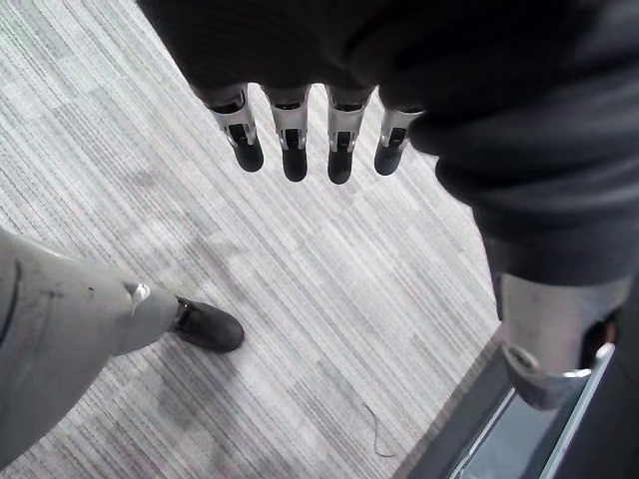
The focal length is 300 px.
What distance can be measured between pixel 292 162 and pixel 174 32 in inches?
4.17

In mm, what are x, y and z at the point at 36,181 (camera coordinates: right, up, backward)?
(-483, 111, -497)

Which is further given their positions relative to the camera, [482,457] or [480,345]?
[480,345]

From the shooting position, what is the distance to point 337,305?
1.913ft

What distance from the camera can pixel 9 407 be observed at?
14.5 cm

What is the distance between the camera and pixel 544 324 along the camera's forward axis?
0.244ft

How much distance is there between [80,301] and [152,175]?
43.3 cm

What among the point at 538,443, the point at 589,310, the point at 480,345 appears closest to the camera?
the point at 589,310

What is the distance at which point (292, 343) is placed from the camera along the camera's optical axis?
0.55 m

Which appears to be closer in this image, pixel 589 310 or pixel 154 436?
pixel 589 310

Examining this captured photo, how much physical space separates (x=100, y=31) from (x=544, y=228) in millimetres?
809

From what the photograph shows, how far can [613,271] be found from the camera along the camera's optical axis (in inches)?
2.46

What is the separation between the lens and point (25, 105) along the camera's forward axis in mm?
511

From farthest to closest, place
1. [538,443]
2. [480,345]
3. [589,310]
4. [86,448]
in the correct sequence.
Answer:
1. [480,345]
2. [538,443]
3. [86,448]
4. [589,310]

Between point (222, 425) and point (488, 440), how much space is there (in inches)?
16.94

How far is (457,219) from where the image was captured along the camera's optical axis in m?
0.70

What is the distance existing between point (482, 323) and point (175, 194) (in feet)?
2.23

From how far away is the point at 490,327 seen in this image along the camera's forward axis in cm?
66.6

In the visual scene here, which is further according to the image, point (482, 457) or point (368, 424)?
point (368, 424)

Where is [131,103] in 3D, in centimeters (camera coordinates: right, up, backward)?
(-36.7, 27.0, -56.3)

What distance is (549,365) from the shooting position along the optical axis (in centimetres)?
7.9

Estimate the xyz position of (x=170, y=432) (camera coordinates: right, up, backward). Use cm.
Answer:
(-24.9, -29.0, -47.6)

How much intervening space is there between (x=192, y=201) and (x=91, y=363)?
0.40 meters
